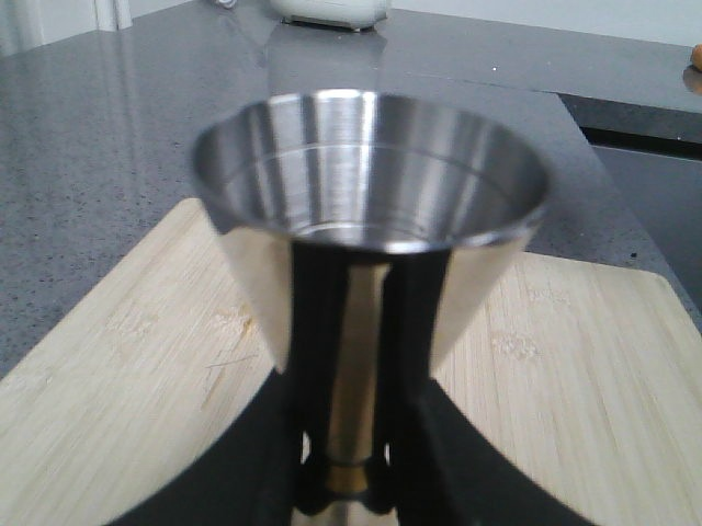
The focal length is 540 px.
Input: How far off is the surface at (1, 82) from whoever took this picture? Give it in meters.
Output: 0.521
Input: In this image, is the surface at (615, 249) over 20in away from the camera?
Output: No
